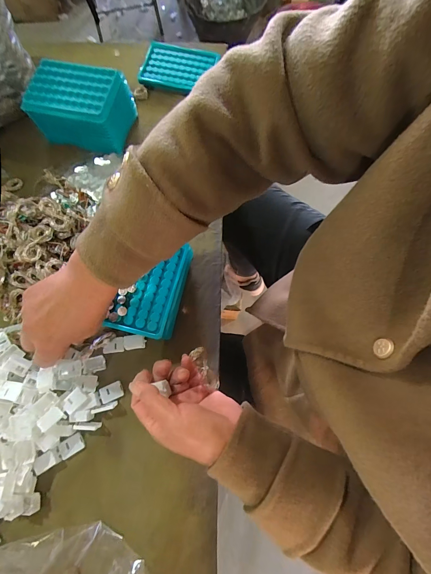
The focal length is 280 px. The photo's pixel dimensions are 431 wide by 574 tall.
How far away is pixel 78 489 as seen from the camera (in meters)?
0.310

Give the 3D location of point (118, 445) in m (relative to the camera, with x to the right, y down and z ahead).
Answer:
(-0.115, 0.189, 0.329)

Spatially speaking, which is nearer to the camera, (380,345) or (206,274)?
(380,345)

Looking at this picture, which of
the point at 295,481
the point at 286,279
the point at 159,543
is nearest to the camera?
the point at 295,481

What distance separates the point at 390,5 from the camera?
0.146m

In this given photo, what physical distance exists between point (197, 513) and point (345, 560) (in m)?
0.159

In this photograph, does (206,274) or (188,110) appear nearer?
(188,110)

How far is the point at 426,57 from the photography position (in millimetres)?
142

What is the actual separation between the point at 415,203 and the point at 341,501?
0.236 meters

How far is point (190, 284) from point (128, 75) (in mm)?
467

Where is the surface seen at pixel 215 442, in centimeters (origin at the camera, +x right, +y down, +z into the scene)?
(0.0, 13.5, 23.9)

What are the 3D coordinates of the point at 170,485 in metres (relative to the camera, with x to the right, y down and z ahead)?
(-0.051, 0.228, 0.316)

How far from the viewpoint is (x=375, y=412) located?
0.195 meters

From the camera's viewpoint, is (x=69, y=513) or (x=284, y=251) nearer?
(x=69, y=513)

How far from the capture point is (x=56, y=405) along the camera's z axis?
12.73 inches

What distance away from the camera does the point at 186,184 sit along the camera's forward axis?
230mm

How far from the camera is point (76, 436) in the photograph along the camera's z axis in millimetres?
331

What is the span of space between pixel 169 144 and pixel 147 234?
0.246ft

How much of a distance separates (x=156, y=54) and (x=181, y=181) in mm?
431

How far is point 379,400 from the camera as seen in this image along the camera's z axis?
0.654 feet

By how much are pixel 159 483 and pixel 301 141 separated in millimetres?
372

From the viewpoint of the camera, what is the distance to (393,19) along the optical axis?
0.473 ft

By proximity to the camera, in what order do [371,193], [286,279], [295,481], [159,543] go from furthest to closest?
[286,279]
[159,543]
[295,481]
[371,193]
